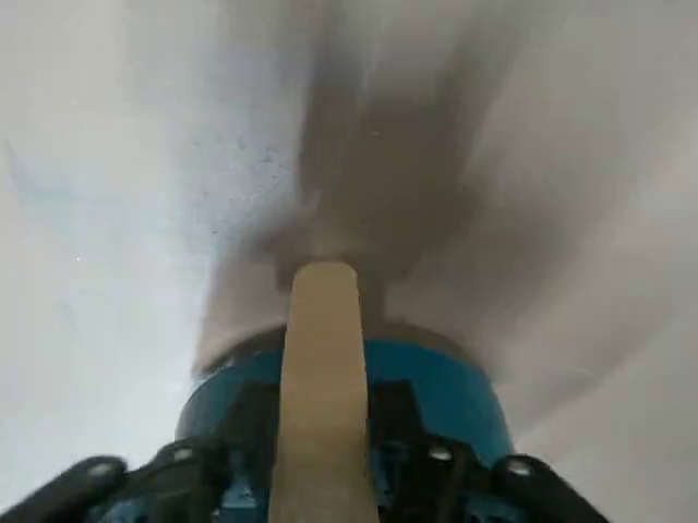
1. Need depth of the spot at (662, 49) from the camera.
approx. 6.0 inches
2. hey which is further back, the spot at (388, 215) or the spot at (244, 46)
the spot at (388, 215)
3. I want to know how far the spot at (662, 49) is from the spot at (408, 162).
approx. 3.9 inches
4. What's the depth to the spot at (408, 162)?
approx. 7.1 inches
5. Tell me the distance from the viewpoint to the spot at (268, 241).
approx. 8.1 inches
